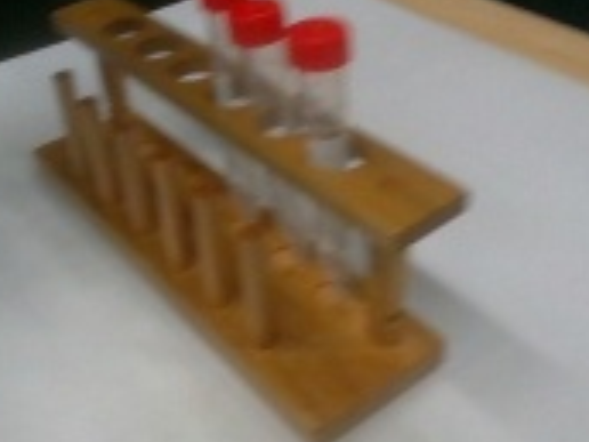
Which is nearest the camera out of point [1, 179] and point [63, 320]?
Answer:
point [63, 320]
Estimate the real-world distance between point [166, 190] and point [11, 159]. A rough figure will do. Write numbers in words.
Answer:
seventeen centimetres
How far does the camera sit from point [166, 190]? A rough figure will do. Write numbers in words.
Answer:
thirty centimetres
